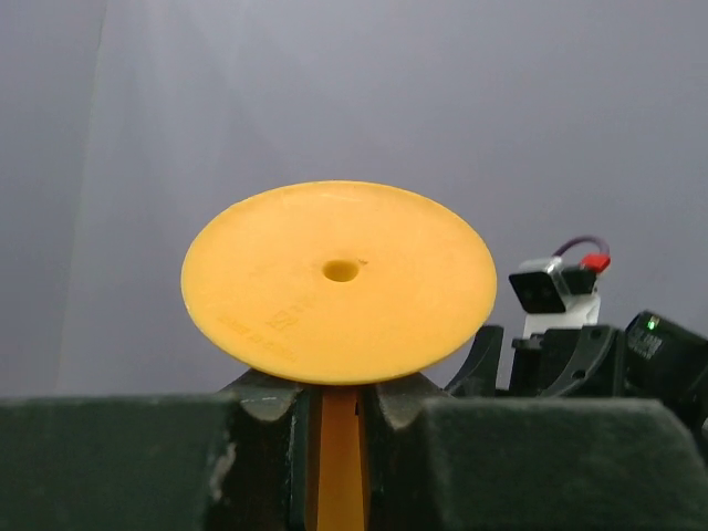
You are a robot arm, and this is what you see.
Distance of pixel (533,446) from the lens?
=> 3.1 centimetres
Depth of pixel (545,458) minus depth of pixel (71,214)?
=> -69.9 centimetres
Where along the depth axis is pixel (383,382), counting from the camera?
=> 8.6 centimetres
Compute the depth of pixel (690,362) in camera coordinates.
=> 31.6 centimetres
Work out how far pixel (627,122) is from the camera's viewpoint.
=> 54.4 centimetres
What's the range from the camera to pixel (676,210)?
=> 55.8 centimetres
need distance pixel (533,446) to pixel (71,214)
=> 85.4 centimetres
